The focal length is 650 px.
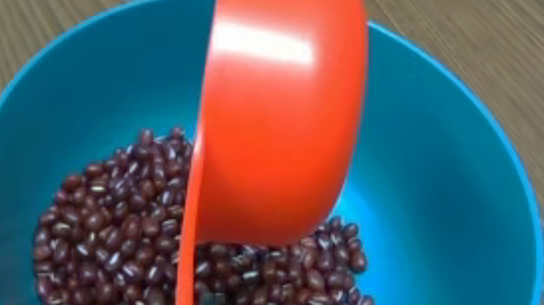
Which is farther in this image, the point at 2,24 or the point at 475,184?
the point at 2,24

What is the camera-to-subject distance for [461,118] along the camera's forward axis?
230 millimetres

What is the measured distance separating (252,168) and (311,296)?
0.398 ft

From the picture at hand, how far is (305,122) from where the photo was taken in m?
0.120

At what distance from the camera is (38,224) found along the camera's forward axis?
0.681 ft

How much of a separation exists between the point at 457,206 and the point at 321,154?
122mm

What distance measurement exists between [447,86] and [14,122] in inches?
5.72

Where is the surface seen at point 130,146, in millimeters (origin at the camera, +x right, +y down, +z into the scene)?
(-57, -2, 256)

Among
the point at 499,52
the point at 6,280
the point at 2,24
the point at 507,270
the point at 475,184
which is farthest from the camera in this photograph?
the point at 499,52

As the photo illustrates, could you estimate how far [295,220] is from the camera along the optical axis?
0.427 ft

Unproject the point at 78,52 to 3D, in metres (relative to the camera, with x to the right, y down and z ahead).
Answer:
(-0.066, -0.034, 0.218)

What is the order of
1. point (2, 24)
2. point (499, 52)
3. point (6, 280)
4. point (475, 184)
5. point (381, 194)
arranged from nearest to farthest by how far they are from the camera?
point (6, 280)
point (475, 184)
point (381, 194)
point (2, 24)
point (499, 52)

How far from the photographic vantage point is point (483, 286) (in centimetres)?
20.5

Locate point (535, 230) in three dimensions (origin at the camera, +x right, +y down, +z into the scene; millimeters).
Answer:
(75, 23, 194)

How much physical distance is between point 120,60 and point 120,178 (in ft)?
0.141

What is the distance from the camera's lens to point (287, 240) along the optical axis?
5.37 inches

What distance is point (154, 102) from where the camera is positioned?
0.256m

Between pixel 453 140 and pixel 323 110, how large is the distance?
0.406 feet

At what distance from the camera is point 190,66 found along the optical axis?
252 mm

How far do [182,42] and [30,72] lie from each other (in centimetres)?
6.3

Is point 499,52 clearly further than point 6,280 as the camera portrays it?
Yes

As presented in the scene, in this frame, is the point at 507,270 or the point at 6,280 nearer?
the point at 6,280

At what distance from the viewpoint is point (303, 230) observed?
0.134m
